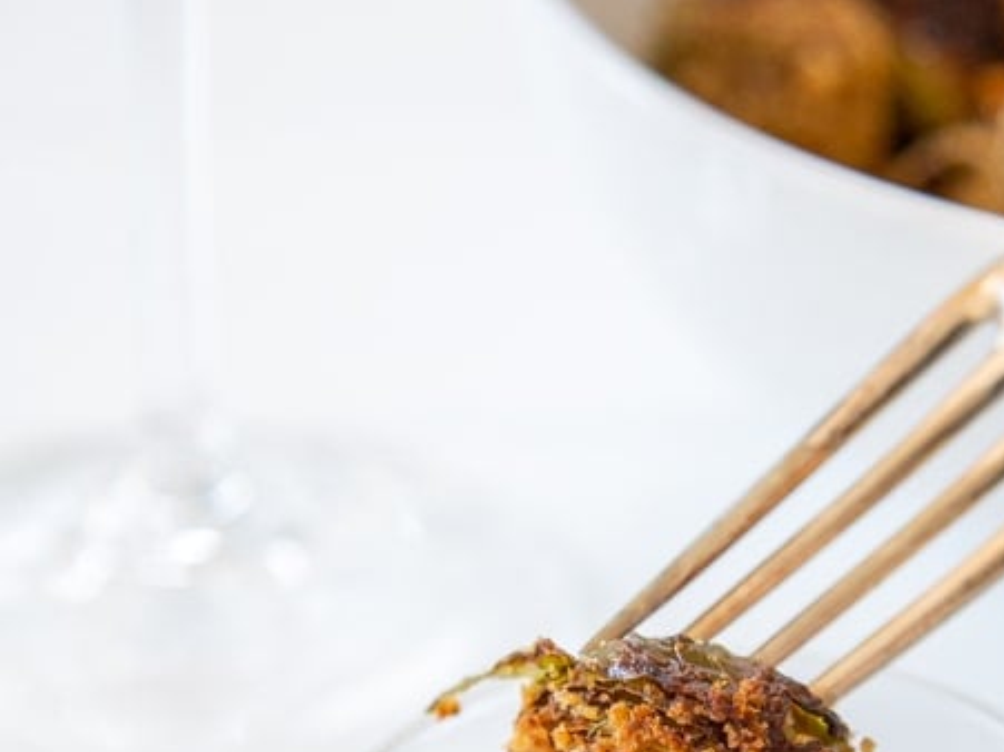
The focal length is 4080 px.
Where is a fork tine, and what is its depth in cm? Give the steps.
Position in the image: (811, 450)
Edges: (597, 641), (985, 285)
Size in pixels = √((985 - 597)² + (641 - 285)²) = 527 px
Physical size ≈ 5.4 cm
Depth = focal length · physical size / size in pixels = 4080 · 5.4 / 527 = 41.8 cm
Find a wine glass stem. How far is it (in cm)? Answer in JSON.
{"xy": [161, 121], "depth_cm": 47.4}
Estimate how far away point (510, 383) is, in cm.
55.4
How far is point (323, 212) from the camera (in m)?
0.612
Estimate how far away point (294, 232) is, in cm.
60.4
